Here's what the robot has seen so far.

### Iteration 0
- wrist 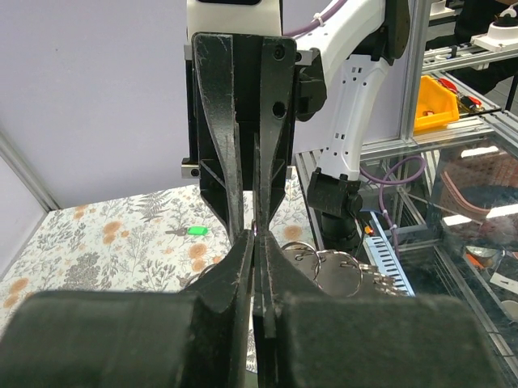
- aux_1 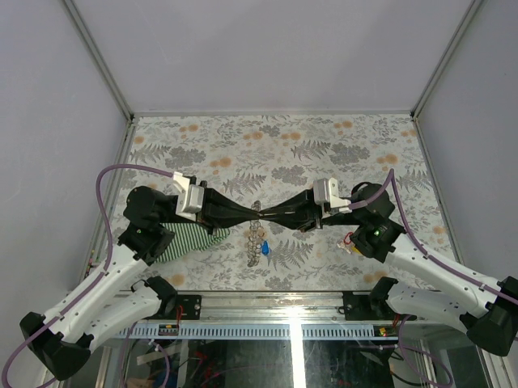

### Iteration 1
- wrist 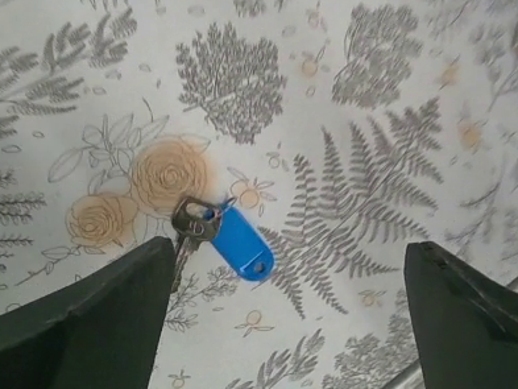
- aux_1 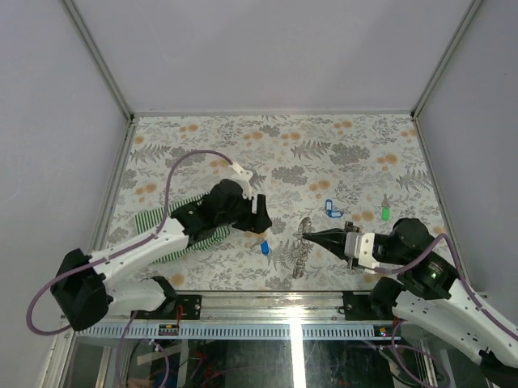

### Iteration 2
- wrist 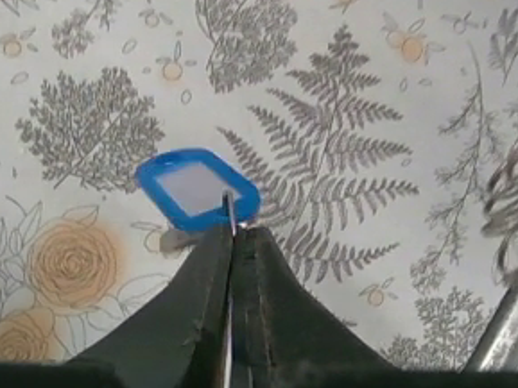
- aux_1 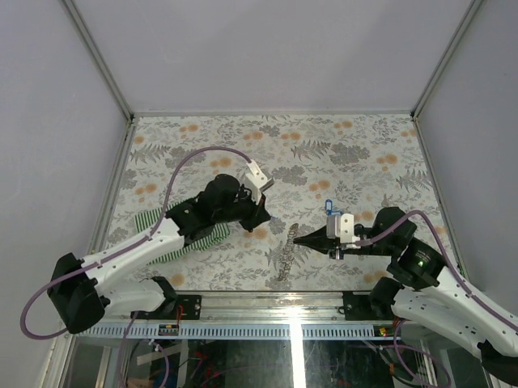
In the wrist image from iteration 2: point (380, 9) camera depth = 14 inches.
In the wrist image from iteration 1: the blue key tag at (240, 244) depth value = 11 inches.
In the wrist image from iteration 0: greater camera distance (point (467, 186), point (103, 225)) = Point (103, 225).
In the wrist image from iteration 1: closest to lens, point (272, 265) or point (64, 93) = Point (64, 93).
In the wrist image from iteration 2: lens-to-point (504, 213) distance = 14 inches.
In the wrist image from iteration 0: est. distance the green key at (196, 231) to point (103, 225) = 11 inches.
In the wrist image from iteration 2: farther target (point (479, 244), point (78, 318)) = Point (479, 244).
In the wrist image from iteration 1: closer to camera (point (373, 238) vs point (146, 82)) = Point (146, 82).
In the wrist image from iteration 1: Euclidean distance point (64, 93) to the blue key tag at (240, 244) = 5 inches.
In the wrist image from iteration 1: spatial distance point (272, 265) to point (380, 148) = 4 inches.
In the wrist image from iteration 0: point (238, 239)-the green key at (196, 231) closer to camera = Point (238, 239).
